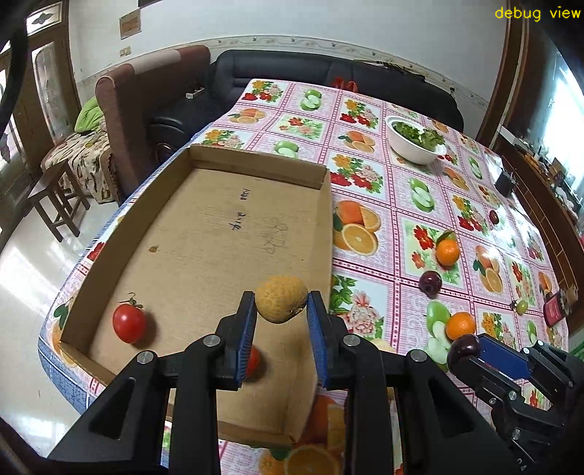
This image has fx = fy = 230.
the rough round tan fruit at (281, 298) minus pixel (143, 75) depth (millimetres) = -718
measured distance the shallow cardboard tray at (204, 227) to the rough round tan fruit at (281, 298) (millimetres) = 163
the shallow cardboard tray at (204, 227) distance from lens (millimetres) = 241
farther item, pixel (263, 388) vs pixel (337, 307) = pixel (337, 307)
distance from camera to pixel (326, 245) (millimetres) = 207
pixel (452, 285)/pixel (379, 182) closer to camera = pixel (452, 285)
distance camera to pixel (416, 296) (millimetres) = 212
